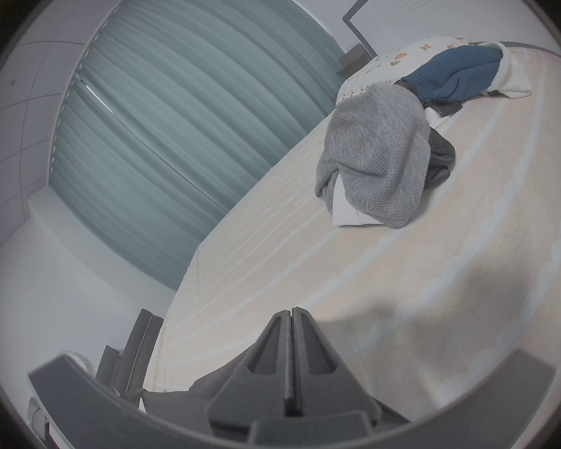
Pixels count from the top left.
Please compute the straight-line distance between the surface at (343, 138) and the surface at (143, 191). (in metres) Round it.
around 1.83 metres
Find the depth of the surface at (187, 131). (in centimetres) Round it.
around 112 centimetres
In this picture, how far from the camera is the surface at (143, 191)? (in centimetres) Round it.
around 132 centimetres
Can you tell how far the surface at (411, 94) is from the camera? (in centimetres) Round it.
around 13 centimetres
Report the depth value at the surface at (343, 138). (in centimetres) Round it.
around 20 centimetres
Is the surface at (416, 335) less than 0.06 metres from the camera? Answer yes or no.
no
